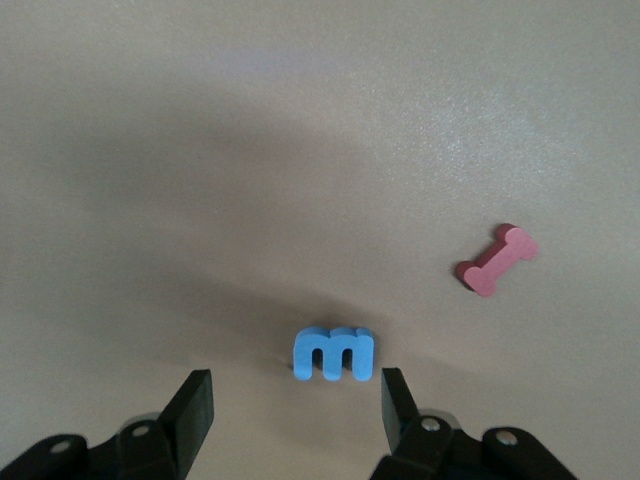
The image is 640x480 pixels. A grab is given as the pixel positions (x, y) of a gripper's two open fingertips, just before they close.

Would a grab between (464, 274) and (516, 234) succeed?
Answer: No

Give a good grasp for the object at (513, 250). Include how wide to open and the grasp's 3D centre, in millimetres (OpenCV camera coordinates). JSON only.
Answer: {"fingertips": [[439, 296], [543, 210]], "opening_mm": 57, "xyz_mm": [74, 6, 170]}

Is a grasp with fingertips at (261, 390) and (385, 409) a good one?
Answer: No

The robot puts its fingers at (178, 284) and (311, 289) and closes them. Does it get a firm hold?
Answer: No

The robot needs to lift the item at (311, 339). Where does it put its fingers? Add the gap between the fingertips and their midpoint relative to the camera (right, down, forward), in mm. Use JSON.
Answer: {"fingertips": [[331, 394], [333, 306]], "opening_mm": 47, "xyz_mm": [5, 52, 182]}

